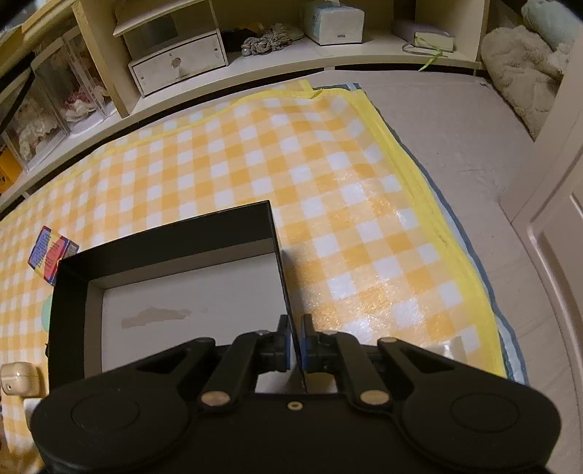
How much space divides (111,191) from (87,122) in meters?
0.280

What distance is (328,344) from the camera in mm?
101

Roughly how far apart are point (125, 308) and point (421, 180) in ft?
1.003

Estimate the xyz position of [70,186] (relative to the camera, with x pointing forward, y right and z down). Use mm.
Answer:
(280, -329, -96)

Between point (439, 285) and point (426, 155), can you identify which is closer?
point (439, 285)

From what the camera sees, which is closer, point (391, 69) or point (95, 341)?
point (95, 341)

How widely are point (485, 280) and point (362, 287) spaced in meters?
0.127

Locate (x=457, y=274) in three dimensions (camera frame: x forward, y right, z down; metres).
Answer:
(0.183, 0.123, 0.016)

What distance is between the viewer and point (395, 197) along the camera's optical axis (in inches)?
9.13

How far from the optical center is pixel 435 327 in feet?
0.562

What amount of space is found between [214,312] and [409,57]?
513mm

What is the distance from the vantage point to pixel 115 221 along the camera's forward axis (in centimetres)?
25.3

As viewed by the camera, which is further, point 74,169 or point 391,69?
point 391,69

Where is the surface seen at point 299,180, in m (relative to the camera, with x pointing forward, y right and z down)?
(0.252, 0.002, -0.068)

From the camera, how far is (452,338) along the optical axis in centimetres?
16.5

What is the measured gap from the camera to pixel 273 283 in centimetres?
21.4

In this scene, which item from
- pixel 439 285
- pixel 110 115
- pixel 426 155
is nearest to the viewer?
pixel 439 285

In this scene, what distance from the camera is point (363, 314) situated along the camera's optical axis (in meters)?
0.190

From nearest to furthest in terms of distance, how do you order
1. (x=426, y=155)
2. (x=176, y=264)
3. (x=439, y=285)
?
(x=439, y=285) → (x=176, y=264) → (x=426, y=155)

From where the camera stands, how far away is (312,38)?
0.415m

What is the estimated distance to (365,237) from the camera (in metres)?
0.220

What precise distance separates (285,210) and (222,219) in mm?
81

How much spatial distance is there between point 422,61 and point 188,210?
1.570 feet
